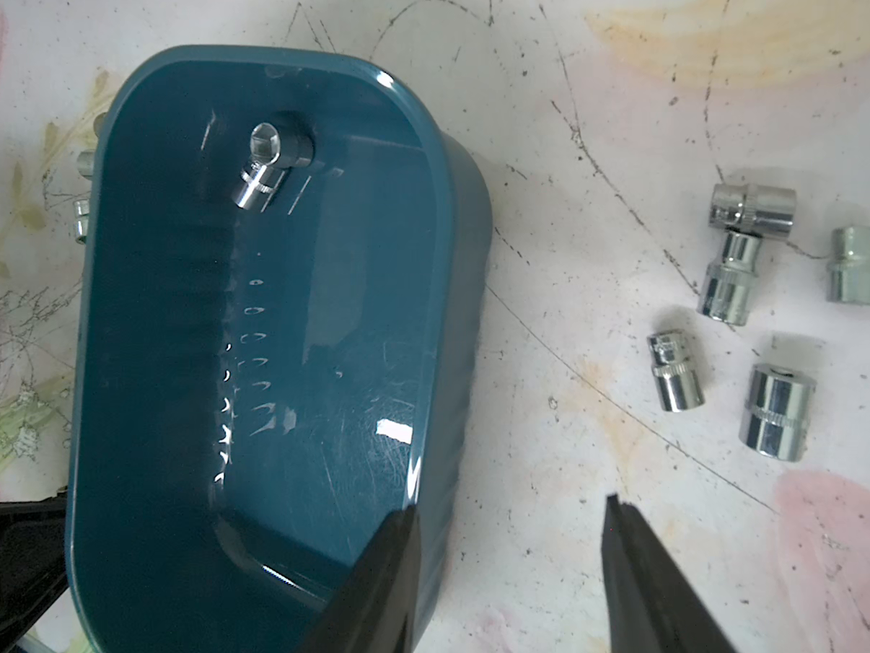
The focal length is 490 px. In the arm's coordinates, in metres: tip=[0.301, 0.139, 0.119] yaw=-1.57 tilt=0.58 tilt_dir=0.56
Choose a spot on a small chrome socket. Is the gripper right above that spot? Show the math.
Small chrome socket: pixel (673, 365)
Going straight down, the gripper lands at: (594, 398)
Offset right in the image: about 0.030 m
Offset up in the image: about 0.017 m
Image right, in the arm's axes = (cos(yaw), sin(yaw)) = (cos(-1.57), sin(-1.57)) = (0.001, -1.000)
Image up, in the arm's axes = (-sin(yaw), cos(yaw)) = (1.000, 0.001)
Move = offset right * image right + offset up * image up = 0.030 * (0.001, -1.000) + 0.017 * (1.000, 0.001) = (0.017, -0.030) m
Goal = tip + move = (0.301, 0.139) + (0.017, -0.030) = (0.318, 0.109) m
Distance to move = sqrt(0.017^2 + (-0.030)^2) = 0.034 m
Lined up (within 0.02 m)? 0.034 >= 0.02, so no
